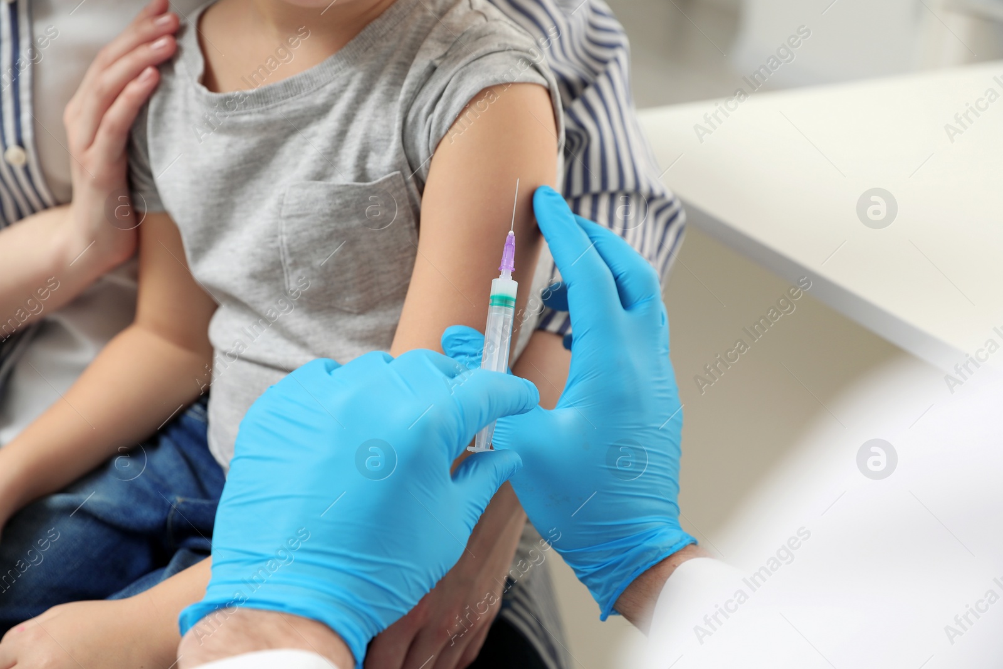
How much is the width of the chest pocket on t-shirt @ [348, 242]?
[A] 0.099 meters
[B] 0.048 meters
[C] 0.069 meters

C

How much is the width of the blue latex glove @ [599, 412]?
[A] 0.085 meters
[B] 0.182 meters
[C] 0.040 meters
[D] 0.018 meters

A

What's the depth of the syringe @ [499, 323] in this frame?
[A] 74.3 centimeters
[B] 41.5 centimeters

B

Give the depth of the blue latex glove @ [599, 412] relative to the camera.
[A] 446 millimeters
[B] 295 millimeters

A

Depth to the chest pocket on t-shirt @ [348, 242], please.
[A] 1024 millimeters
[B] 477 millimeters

B

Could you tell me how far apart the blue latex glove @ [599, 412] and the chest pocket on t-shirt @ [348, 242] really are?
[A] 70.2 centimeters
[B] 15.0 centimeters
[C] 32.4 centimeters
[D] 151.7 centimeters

B

